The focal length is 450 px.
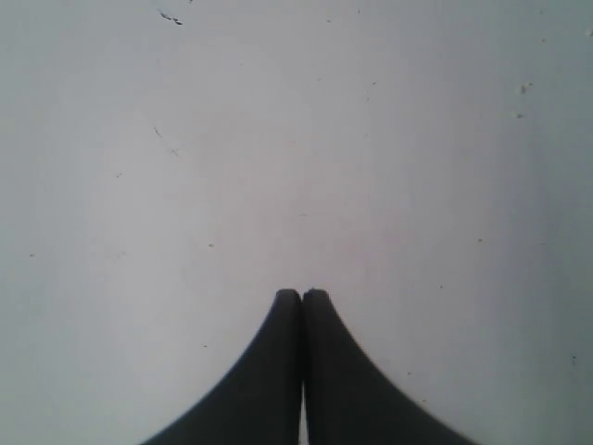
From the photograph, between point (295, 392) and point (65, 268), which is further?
point (65, 268)

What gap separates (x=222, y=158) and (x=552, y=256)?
0.694 feet

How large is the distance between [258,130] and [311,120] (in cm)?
3.3

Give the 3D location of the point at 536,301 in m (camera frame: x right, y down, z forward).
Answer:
(0.148, 0.061, 0.282)

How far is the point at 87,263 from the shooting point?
280 millimetres

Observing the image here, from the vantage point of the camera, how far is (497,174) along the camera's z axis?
0.284 metres

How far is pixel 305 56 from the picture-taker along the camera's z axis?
28.6 cm

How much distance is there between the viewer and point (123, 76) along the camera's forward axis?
0.284 m

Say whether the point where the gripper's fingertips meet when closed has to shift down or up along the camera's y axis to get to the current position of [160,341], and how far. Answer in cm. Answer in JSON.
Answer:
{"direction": "down", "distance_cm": 5.3}

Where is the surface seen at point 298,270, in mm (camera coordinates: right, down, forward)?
(2, 42, 281)

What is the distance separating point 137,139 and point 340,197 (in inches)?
5.14

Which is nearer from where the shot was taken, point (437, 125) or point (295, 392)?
point (295, 392)

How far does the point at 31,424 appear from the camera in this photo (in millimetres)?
276

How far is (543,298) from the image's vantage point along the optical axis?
0.925 feet

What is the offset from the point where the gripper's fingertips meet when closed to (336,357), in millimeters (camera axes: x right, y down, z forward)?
(6, -4, -37)

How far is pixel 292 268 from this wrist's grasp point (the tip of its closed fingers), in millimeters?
162

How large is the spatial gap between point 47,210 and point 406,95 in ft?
0.760

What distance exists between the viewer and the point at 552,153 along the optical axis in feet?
0.936

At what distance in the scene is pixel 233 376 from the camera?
7.7 cm

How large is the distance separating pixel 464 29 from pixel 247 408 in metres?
0.284

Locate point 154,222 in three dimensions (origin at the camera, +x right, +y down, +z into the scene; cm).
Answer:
(-8.6, 1.3, 28.1)

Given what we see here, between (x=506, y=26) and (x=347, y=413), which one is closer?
(x=347, y=413)

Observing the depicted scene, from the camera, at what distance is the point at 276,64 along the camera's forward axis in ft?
0.937

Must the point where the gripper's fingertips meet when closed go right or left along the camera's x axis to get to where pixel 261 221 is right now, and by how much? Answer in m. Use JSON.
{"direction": "left", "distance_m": 0.022}
